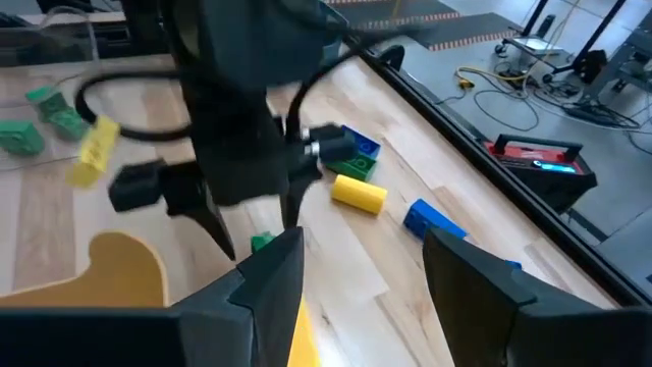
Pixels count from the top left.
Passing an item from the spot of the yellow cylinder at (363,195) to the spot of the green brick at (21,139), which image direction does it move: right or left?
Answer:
Left.
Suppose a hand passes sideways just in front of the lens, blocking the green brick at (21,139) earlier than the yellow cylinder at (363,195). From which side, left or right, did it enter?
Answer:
Left.
